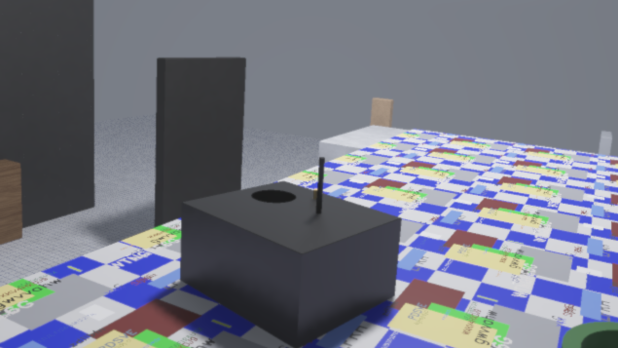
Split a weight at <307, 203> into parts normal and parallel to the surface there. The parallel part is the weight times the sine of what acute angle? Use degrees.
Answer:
0 deg
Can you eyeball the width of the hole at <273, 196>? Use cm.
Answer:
4.0 cm
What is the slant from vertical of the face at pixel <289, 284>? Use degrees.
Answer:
0 deg
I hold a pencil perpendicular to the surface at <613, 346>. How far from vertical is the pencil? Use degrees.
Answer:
90 deg
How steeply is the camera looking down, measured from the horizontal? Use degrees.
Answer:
14 deg
